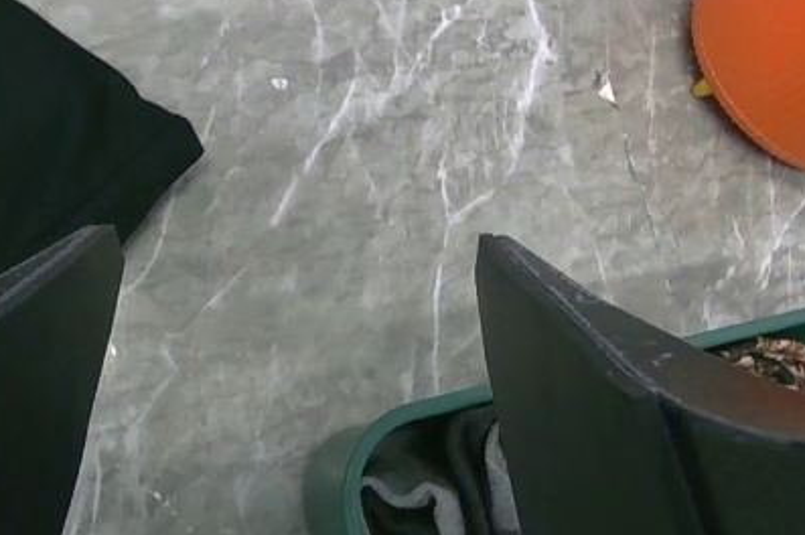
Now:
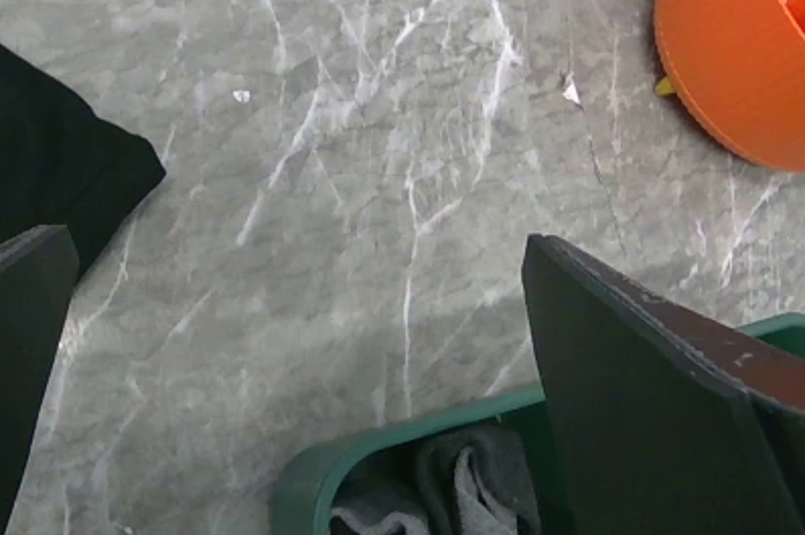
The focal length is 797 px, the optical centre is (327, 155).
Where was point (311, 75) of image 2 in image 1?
[347, 66]
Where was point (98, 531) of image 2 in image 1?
[128, 494]
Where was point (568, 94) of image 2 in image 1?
[604, 93]
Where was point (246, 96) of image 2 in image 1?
[284, 83]
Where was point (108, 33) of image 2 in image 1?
[153, 20]
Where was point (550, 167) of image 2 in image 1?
[584, 163]
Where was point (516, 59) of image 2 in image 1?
[551, 57]
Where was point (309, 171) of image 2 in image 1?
[343, 157]
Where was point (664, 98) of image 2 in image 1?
[701, 100]
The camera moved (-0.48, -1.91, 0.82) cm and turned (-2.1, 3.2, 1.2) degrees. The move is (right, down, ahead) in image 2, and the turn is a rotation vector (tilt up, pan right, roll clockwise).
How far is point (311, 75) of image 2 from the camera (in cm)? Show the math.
Same point in image 1: (347, 66)
Lens distortion: small
Without the rotation = (347, 66) rotated by (2.1, -3.2, -1.2) degrees = (300, 36)
Disparity in y = 36 - 75 = -39 px
Pixels from centre = 36 - 155 = -119 px
Depth = (focal length * move down - pixels from centre * move ahead) / disparity = (797 * (-1.91) - (-119) * 0.82) / (-39) = (-1522.27 - (-97.58)) / (-39) = -1424.69 / (-39) = 36.5 cm
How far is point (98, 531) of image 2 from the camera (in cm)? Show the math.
Same point in image 1: (128, 494)
Lens distortion: small
Without the rotation = (128, 494) rotated by (2.1, -3.2, -1.2) degrees = (90, 469)
Disparity in y = 469 - 531 = -62 px
Pixels from centre = 469 - 155 = 314 px
Depth = (focal length * move down - pixels from centre * move ahead) / disparity = (797 * (-1.91) - 314 * 0.82) / (-62) = (-1522.27 - 257.48) / (-62) = -1779.75 / (-62) = 28.7 cm
